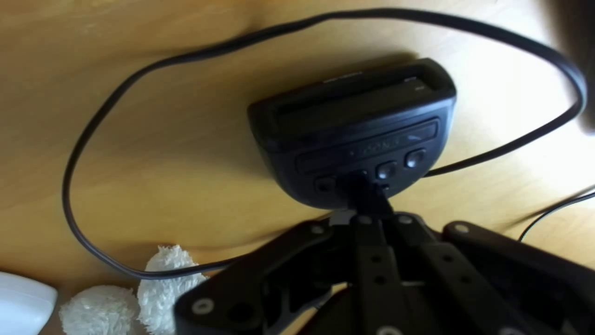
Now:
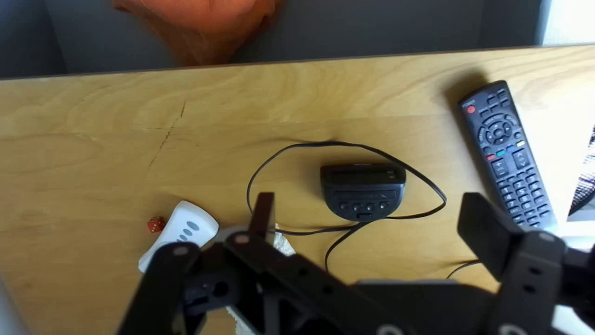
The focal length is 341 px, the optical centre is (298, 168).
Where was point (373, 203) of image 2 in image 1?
[391, 161]
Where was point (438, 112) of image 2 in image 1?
out of view
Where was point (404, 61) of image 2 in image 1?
out of view
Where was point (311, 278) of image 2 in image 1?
on the gripper
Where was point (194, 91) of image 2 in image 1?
out of view
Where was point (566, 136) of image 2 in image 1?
out of view
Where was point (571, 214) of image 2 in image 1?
out of view
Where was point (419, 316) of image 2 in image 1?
on the gripper
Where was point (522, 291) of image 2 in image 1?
on the gripper
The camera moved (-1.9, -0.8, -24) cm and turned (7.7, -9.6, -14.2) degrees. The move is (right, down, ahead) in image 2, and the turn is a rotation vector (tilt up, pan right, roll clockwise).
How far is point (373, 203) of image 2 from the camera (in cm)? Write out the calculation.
Same point in image 1: (391, 161)
Lens distortion: small
With the camera's turn undone = (391, 161) rotated by (-7.7, 9.6, 14.2) degrees = (450, 240)
Parallax in x = 450 - 373 = 77 px
Pixels from centre = 450 - 298 = 152 px
Depth = (focal length × move right - pixels from centre × move ahead) / parallax = (341 × (-1.9) - 152 × (-24)) / 77 = (-647.9 - (-3648)) / 77 = 3000.1 / 77 = 39.0 cm
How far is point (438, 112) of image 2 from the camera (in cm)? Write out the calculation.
Same point in image 1: out of view, so can't triangulate
Depth ≈ 38.0 cm
